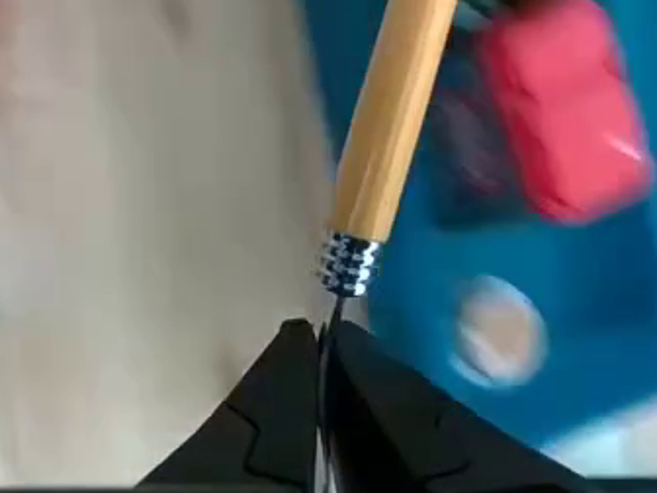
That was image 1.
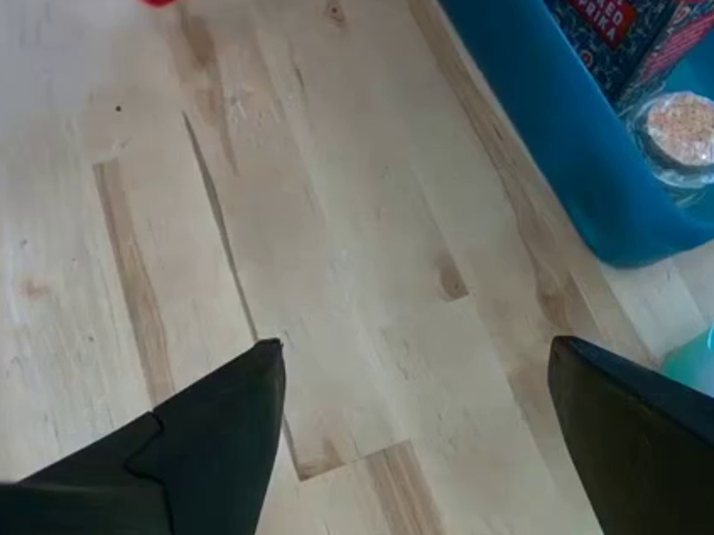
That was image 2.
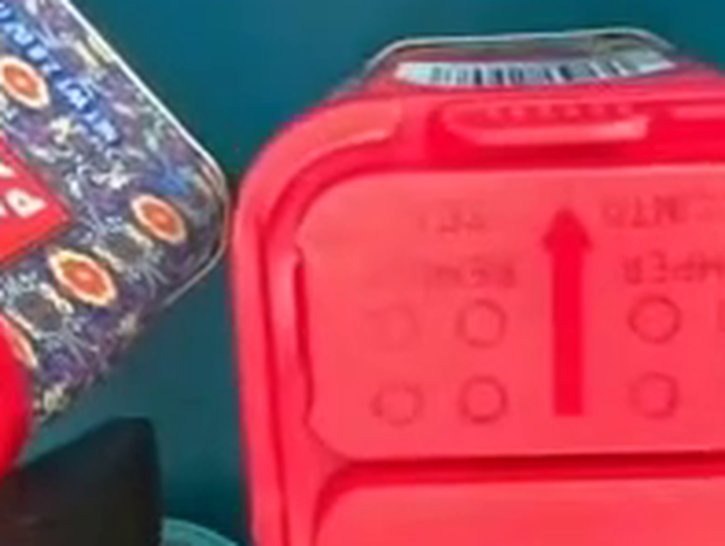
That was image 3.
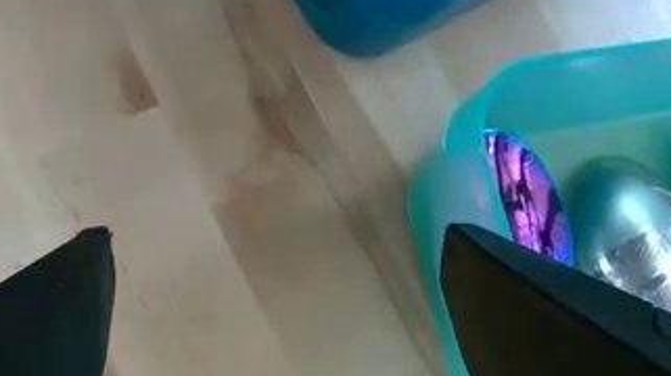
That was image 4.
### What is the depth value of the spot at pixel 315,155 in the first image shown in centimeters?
26.5 cm

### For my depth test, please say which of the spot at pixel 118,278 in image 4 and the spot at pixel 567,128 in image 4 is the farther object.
The spot at pixel 567,128 in image 4

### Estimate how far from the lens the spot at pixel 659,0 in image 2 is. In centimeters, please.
18.5 cm

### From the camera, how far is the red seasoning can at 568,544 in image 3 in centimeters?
8.9 cm

